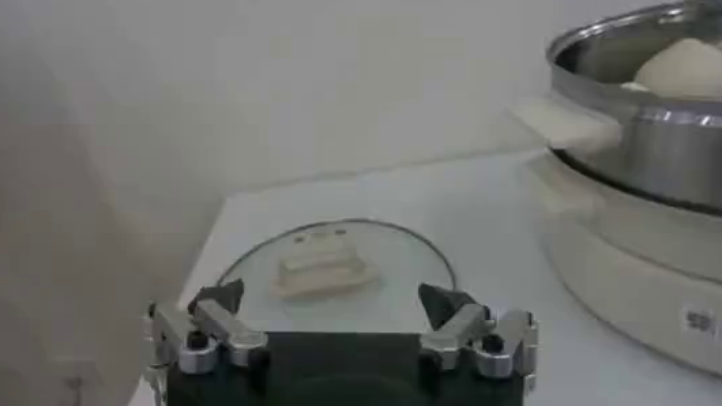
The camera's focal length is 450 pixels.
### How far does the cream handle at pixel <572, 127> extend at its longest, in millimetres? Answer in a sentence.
Tip to tip, the cream handle at pixel <572, 127> measures about 76 millimetres.

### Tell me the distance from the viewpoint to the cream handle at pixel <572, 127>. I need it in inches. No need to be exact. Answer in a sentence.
The cream handle at pixel <572, 127> lies at roughly 12 inches from the camera.

